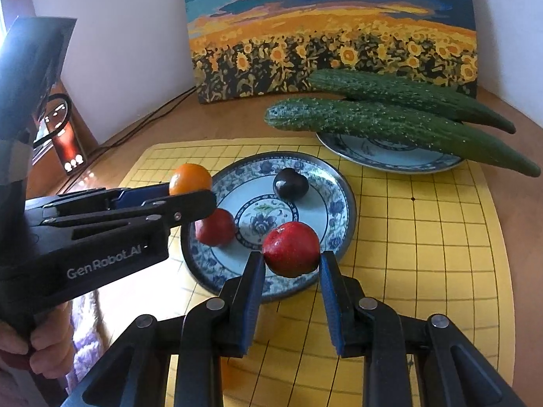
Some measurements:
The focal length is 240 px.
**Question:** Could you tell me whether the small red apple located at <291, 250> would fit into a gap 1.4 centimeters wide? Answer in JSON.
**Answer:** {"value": false}

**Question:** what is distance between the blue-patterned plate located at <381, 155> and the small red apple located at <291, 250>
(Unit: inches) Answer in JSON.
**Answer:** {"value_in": 6.1}

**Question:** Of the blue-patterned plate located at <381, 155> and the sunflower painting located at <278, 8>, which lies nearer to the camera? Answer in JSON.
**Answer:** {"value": "blue-patterned plate"}

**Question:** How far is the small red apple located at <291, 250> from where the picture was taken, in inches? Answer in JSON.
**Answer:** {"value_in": 4.4}

